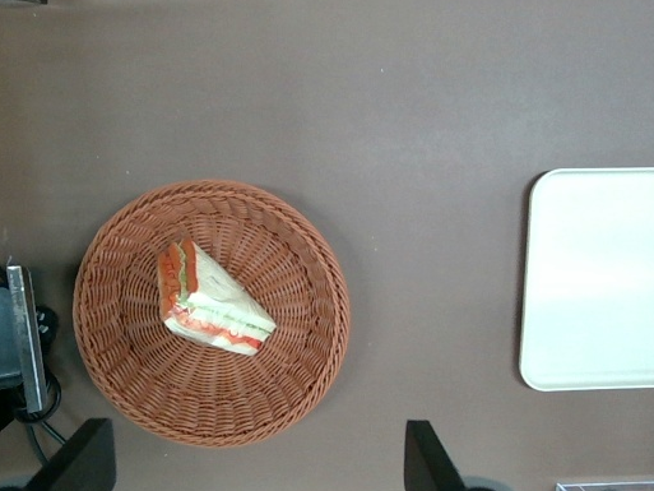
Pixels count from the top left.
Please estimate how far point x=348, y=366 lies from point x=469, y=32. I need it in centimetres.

40.3 cm

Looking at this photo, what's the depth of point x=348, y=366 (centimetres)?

59.4 cm

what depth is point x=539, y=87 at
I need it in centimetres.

57.3 cm

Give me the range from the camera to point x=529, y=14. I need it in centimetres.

56.3 cm

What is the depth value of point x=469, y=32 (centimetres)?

56.0 cm

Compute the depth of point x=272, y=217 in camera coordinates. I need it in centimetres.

52.0 cm

